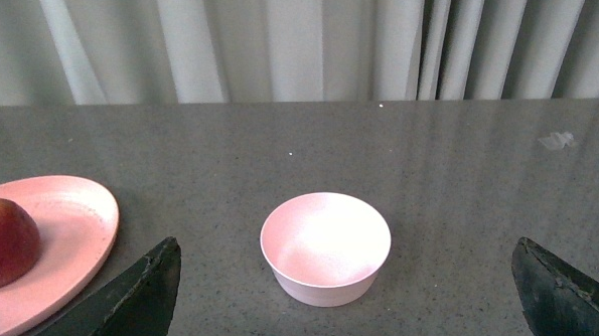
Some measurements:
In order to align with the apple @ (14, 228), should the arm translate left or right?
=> Horizontally, the apple @ (14, 228) is offset from the gripper to the left.
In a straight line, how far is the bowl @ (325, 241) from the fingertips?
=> Distance from the claw tips to the bowl @ (325, 241) is estimated at 33 cm.
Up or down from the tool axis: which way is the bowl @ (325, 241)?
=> To aim directly at the bowl @ (325, 241), the end effector must shift, in its own frame, down.
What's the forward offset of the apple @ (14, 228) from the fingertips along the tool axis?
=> The forward distance from the fingertips along the gripper's pointing direction to the apple @ (14, 228) is 21 cm.
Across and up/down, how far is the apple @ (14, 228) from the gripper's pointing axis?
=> Aligning the claw with the apple @ (14, 228) in the end effector's frame takes 29 cm to the left and 17 cm down.
